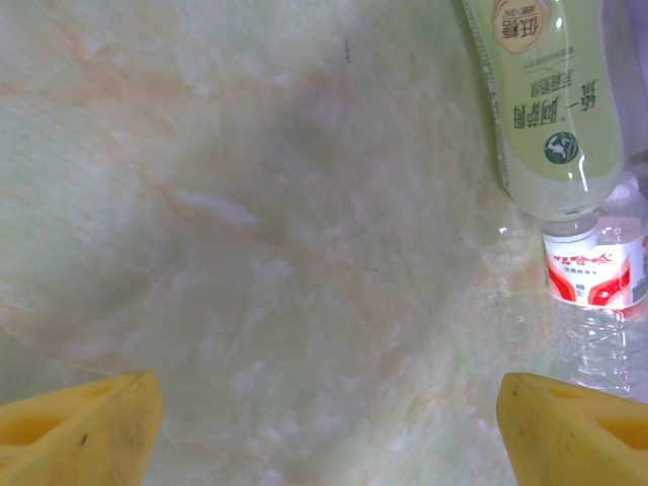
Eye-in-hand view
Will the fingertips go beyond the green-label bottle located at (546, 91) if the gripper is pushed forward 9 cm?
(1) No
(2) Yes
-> 1
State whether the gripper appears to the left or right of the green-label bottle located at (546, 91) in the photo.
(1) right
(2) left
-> 2
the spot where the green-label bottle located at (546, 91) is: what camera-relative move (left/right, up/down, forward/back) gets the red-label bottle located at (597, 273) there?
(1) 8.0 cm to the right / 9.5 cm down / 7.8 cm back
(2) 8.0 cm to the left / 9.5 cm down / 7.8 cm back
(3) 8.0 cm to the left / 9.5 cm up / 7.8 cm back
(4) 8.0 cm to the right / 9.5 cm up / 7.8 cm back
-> 3
